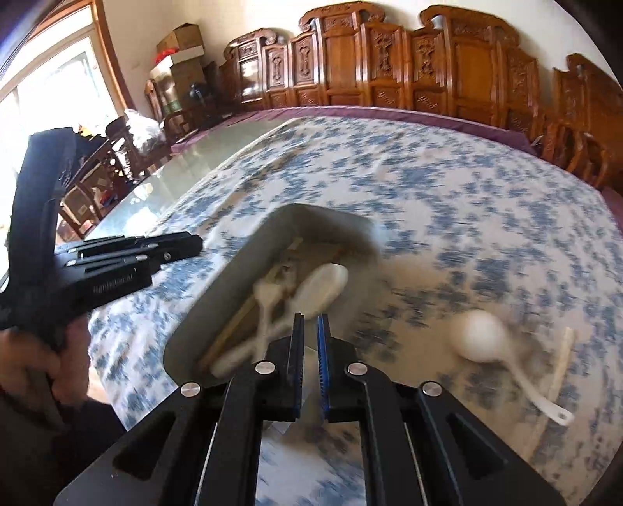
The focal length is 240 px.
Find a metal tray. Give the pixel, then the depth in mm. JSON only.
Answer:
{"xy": [218, 296], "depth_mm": 213}

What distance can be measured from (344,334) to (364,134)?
478mm

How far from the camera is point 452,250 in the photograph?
24.2 centimetres

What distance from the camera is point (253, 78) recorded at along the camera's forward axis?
1304 mm

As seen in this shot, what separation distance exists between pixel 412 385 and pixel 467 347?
57 millimetres

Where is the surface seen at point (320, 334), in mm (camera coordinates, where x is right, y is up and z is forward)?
(5, -32, 104)

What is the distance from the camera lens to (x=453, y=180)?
12.91 inches

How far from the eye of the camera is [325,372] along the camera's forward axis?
80 millimetres

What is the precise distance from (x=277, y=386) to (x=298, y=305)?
152 millimetres

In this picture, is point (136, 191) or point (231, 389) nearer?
point (231, 389)

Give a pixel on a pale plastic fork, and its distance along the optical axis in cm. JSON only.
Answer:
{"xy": [265, 308], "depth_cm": 21.5}

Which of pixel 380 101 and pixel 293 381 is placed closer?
pixel 293 381

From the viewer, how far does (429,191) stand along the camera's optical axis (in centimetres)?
31.8

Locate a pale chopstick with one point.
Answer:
(563, 358)

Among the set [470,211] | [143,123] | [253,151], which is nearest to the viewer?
[470,211]

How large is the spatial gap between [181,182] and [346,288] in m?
0.518

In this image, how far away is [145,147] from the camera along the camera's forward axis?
132.0 cm

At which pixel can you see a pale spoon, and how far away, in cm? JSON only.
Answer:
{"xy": [323, 288], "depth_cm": 21.9}

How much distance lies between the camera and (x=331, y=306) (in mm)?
229

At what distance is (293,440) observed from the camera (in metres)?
0.152

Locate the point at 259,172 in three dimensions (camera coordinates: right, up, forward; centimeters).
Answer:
(-9.7, 17.4, 43.4)

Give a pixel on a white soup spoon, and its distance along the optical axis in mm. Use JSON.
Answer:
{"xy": [483, 335], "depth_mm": 155}
